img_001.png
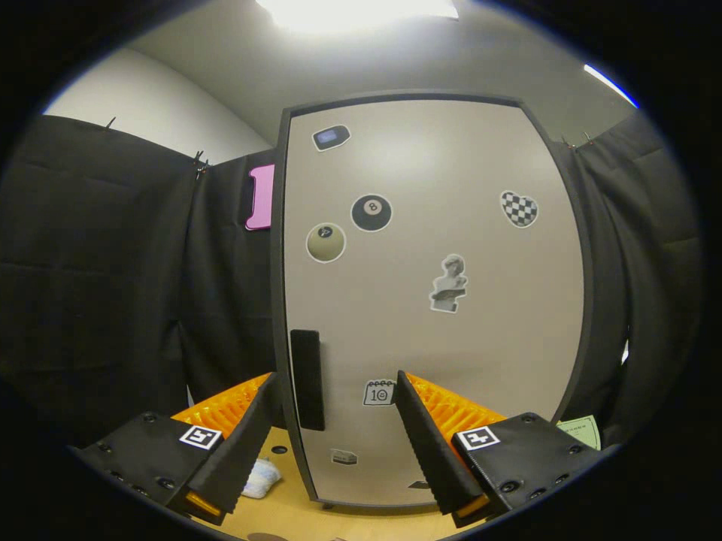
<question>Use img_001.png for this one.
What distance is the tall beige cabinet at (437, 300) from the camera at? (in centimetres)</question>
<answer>Estimated at 22.8 cm.</answer>
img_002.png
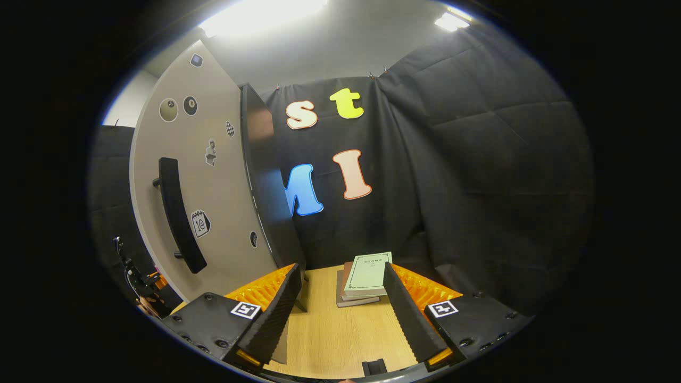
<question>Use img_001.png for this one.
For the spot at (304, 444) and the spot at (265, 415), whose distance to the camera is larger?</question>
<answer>The spot at (304, 444) is more distant.</answer>
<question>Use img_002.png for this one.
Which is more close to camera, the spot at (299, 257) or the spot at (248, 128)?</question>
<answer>Going with the spot at (248, 128).</answer>
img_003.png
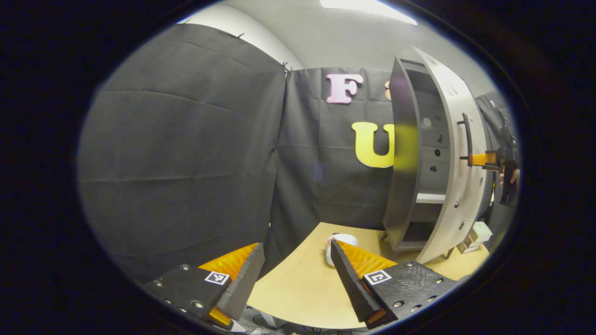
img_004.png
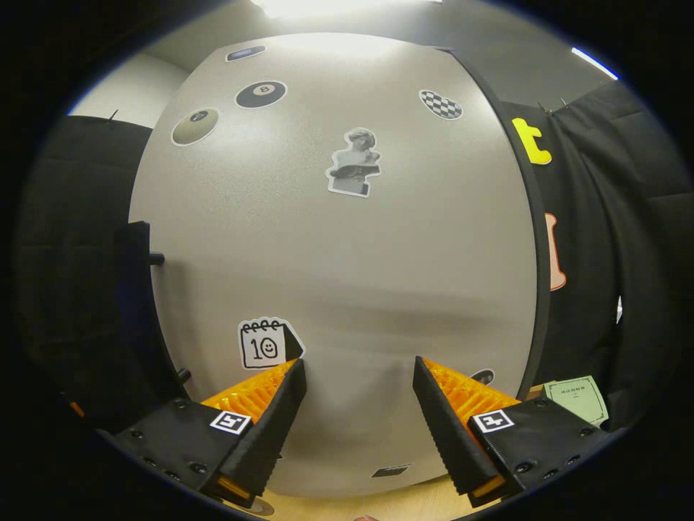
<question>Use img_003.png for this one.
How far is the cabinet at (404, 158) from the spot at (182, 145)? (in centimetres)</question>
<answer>The distance is about 92.7 cm.</answer>
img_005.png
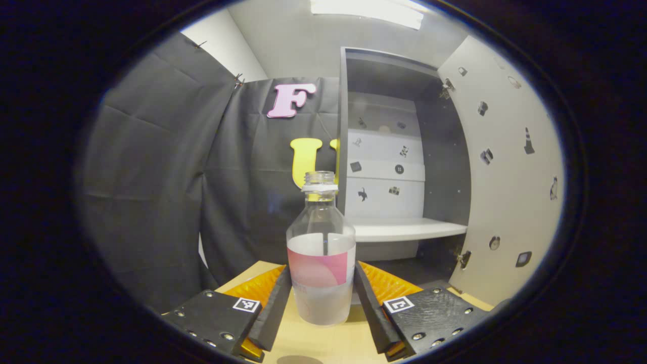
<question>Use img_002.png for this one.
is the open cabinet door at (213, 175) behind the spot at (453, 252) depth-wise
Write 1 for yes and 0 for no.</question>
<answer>0</answer>
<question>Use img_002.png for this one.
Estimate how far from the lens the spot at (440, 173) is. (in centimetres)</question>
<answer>Roughly 62.0 cm from the viewpoint.</answer>
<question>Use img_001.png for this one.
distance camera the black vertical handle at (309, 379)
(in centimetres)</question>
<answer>Estimated at 23.3 cm.</answer>
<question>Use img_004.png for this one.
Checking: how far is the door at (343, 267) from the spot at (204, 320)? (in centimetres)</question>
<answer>10.4 cm</answer>
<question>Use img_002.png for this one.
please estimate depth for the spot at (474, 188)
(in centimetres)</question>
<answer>Looks like 48.4 cm.</answer>
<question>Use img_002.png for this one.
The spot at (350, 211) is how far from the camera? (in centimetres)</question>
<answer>Somewhere near 87.8 cm.</answer>
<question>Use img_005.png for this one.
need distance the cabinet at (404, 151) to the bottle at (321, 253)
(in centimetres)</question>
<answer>They're about 65.4 cm apart.</answer>
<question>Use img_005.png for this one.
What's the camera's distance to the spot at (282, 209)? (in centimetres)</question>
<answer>Maybe 79.0 cm.</answer>
